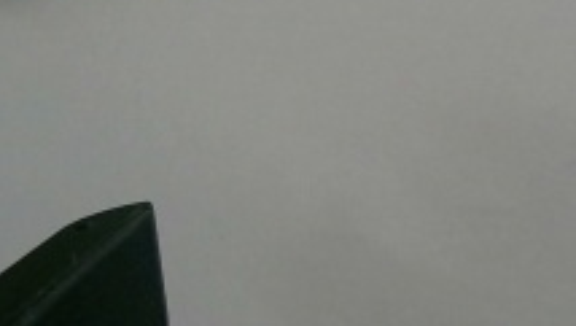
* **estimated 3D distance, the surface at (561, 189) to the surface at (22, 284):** 19 cm
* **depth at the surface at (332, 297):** 21 cm
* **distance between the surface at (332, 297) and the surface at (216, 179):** 8 cm
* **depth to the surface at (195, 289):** 23 cm
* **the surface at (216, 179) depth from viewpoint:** 26 cm
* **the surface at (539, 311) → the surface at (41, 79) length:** 27 cm
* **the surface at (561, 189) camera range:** 21 cm
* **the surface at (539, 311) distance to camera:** 18 cm
